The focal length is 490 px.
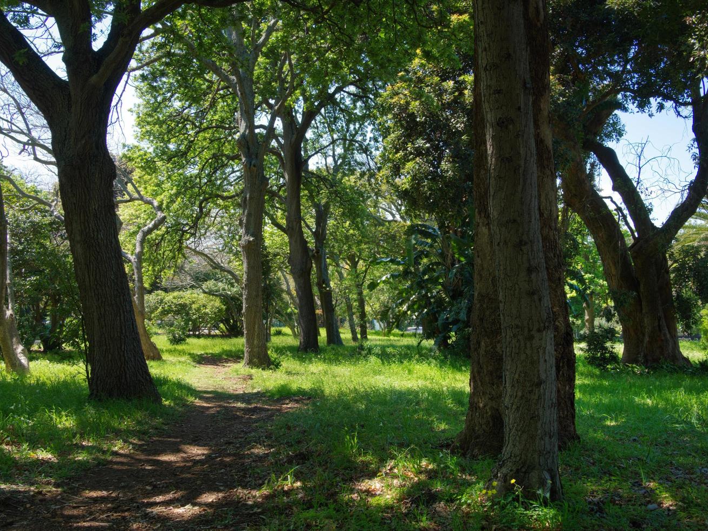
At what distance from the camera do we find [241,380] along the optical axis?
37.8 feet

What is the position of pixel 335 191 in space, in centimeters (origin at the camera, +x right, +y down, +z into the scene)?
(-67, -270, 1795)

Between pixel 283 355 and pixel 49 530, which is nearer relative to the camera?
pixel 49 530

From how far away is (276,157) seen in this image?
18750mm

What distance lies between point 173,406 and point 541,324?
6277 millimetres

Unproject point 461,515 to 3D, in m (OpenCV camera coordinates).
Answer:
(0.77, 1.78, 3.49)

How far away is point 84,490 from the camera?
4.33 metres

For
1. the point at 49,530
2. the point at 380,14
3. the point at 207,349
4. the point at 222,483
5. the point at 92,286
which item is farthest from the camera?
the point at 207,349

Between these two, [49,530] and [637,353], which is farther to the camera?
[637,353]

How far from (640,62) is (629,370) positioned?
24.5 feet

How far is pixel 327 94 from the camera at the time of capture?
15.1 meters

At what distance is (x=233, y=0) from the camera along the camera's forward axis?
24.7 ft

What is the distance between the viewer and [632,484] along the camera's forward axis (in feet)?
13.1

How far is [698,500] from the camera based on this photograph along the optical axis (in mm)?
3604

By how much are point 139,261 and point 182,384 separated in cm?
609

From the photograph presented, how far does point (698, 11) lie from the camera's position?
7527 millimetres

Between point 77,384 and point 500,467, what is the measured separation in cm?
765

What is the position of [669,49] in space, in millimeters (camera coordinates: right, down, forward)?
(6622, -4527, 10304)

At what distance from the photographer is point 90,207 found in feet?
23.4

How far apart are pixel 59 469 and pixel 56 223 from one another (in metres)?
12.8

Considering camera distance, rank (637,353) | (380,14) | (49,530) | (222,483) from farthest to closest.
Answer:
(637,353), (380,14), (222,483), (49,530)

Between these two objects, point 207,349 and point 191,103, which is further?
point 207,349

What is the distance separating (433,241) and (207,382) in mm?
7366
